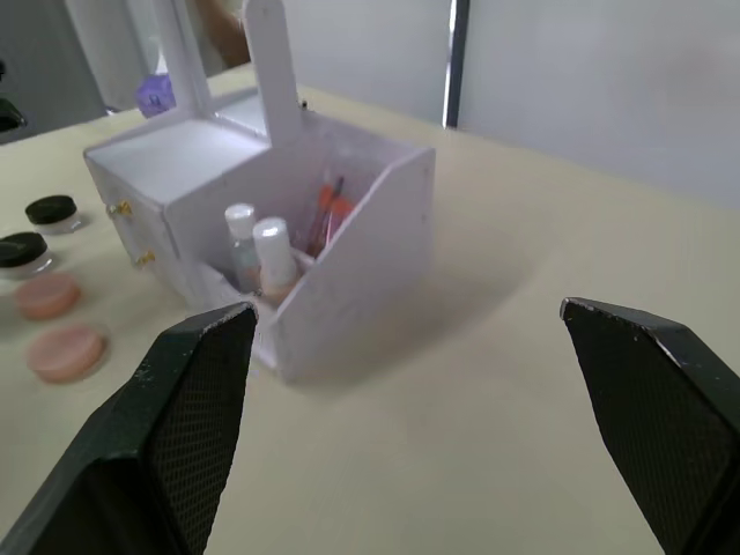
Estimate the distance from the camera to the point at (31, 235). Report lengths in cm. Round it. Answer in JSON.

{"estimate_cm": 49}

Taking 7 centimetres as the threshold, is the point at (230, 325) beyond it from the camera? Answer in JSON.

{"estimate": true}

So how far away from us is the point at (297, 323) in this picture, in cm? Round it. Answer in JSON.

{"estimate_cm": 33}

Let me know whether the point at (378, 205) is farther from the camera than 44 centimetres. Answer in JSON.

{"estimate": false}

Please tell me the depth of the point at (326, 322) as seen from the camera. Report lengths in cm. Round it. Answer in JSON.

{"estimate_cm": 36}

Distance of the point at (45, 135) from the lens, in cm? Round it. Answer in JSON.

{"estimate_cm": 76}

